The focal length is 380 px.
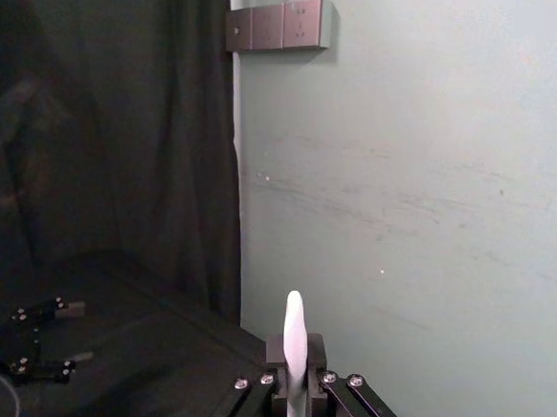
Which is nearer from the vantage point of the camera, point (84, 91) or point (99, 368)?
point (99, 368)

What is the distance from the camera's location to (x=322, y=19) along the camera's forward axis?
693mm

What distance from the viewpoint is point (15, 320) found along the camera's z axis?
42.8 centimetres

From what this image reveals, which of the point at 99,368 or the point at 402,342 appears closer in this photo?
the point at 99,368

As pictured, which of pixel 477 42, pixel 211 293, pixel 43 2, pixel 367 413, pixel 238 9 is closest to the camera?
pixel 367 413

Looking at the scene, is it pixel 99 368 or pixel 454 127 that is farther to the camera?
pixel 454 127

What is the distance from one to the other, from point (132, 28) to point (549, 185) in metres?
0.81

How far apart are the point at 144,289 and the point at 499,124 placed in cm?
69.1

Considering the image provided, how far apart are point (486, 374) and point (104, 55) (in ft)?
3.15

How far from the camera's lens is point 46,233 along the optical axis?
80.3 centimetres

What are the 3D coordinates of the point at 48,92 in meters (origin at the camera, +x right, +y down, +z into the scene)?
(-0.451, -0.228, 0.718)

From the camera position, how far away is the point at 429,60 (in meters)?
0.63

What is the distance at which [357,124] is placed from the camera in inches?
28.94

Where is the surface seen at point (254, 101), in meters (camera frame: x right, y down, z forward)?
(-0.058, -0.252, 0.886)

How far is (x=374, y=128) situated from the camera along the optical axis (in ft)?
2.35

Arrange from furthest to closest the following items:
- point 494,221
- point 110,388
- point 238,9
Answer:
point 238,9
point 494,221
point 110,388

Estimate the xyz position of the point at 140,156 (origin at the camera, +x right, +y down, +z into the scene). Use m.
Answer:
(-0.319, -0.121, 0.859)

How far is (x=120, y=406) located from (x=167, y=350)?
111mm

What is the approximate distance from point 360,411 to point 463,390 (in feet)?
2.44

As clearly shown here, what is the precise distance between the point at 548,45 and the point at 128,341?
75.8 centimetres

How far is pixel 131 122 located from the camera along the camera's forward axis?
0.83 metres

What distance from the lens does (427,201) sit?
68.4 cm

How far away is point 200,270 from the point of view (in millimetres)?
1003
